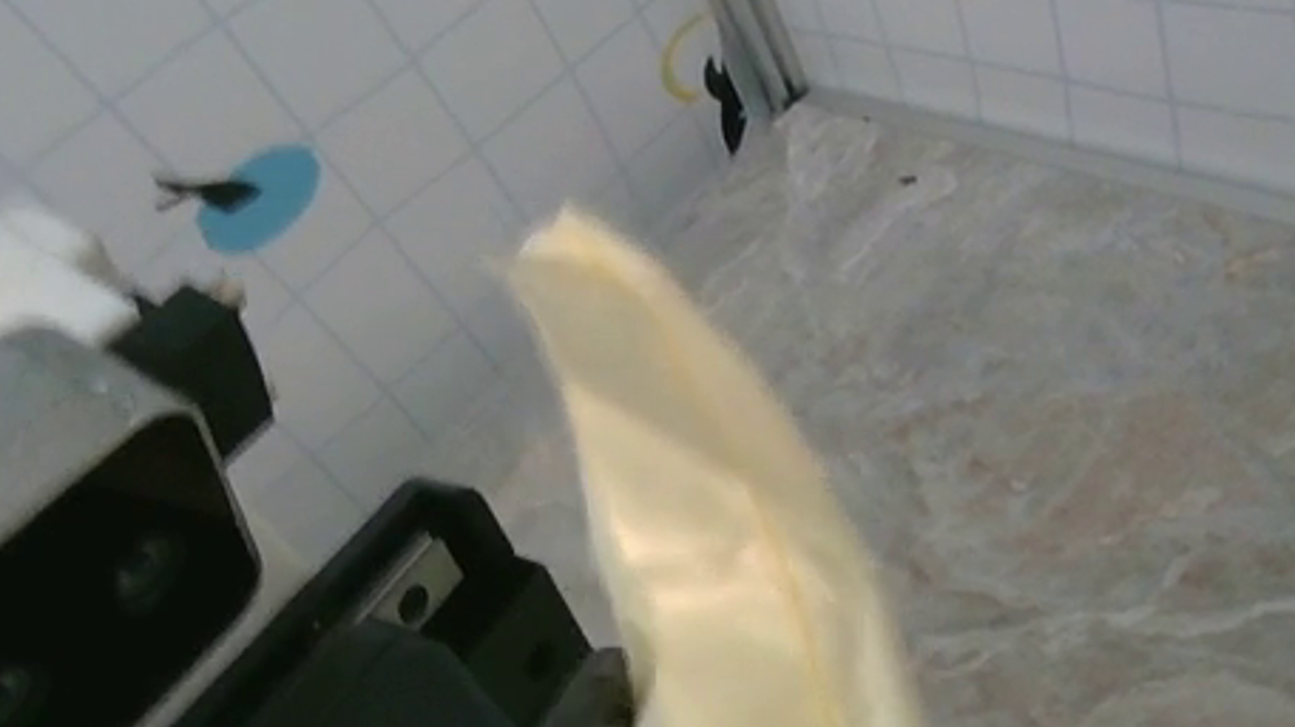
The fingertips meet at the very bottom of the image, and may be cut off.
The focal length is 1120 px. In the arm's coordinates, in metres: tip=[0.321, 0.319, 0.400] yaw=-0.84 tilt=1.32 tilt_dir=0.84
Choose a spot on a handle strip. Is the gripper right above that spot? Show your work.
Handle strip: pixel (734, 674)
Going straight down, the gripper lands at: (713, 703)
Gap right in the picture ≈ 0.008 m
Gap up in the picture ≈ -0.009 m (as if seen from straight overhead; perspective puts the point's pixel above the landing spot)
Picture right, in the arm's axes = (cos(yaw), sin(yaw)) = (cos(-0.84), sin(-0.84)) = (0.667, -0.745)
Picture up, in the arm's axes = (-sin(yaw), cos(yaw)) = (0.745, 0.667)
Move = gap right × picture right + gap up × picture up = 0.008 × (0.667, -0.745) + (-0.009) × (0.745, 0.667) = (-0.001, -0.012) m
Target = tip + move = (0.321, 0.319) + (-0.001, -0.012) = (0.320, 0.307) m
Length of the move = √((-0.001)² + (-0.012)²) = 0.012 m
Lined up (within 0.02 m)? 0.012 < 0.02, so yes
